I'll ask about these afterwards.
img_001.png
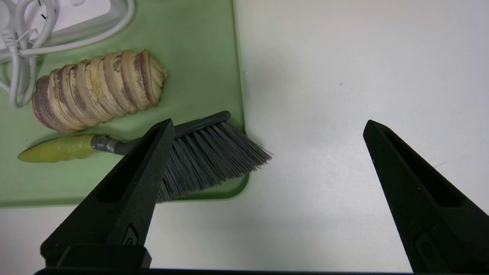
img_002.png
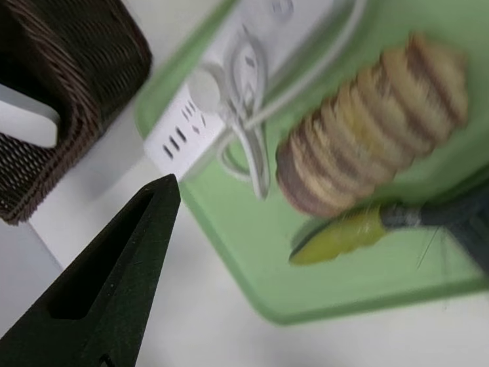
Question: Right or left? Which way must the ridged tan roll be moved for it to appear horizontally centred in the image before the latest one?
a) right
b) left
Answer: a) right

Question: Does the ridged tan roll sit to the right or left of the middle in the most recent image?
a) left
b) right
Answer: b) right

